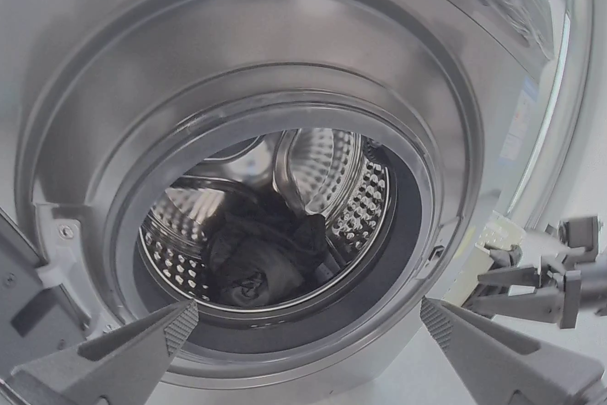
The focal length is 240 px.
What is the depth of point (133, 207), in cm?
13.0
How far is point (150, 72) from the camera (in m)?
0.104
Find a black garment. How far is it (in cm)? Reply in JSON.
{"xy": [263, 253], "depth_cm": 40.3}
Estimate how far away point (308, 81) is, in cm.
13.7
